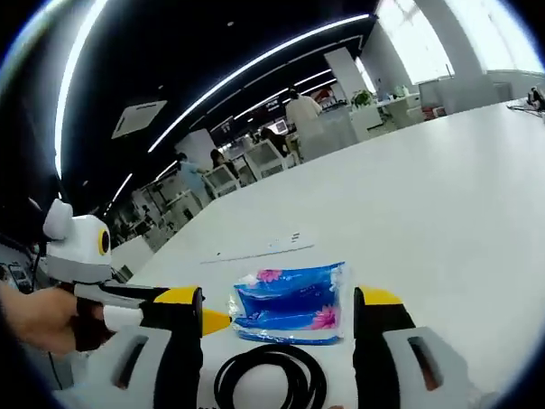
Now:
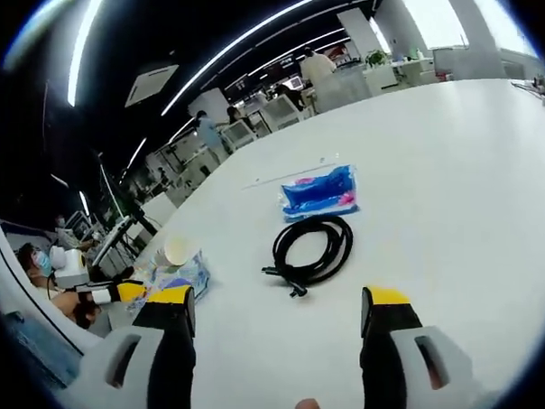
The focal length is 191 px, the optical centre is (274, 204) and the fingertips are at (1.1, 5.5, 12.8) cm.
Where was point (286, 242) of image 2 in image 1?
[232, 376]
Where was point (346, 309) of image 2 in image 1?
out of view
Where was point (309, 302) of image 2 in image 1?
out of view
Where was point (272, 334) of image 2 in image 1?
out of view
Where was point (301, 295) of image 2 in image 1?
out of view
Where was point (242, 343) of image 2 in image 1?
out of view
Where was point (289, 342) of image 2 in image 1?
out of view
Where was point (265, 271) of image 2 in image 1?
out of view
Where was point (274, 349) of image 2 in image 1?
out of view
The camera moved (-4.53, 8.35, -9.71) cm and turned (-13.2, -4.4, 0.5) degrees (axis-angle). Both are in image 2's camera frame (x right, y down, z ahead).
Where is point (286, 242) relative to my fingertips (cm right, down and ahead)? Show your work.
In image 1: (232, 376)
Lens distortion: too large to triangulate
Depth by eye: about 26.5 cm
Right of the camera = (x - centre x) * depth / focal length = (286 - 274) * 26.5 / 191 = 1.7 cm
Down from the camera = (y - centre y) * depth / focal length = (242 - 204) * 26.5 / 191 = 5.3 cm
Offset = (right, down, depth) - fingertips = (1.7, 5.3, 26.5) - (1.1, 5.5, 12.8) = (0.6, -0.2, 13.7) cm
Between the fingers? no
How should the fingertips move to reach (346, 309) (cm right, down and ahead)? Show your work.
In image 1: out of view, so can't triangulate
Depth by eye: about 15.4 cm
Right of the camera: about 6.9 cm
Down from the camera: about 10.1 cm
Offset = (right, down, depth) - fingertips = (6.9, 10.1, 15.4) - (1.1, 5.5, 12.8) = (5.8, 4.6, 2.6) cm
Between the fingers? no
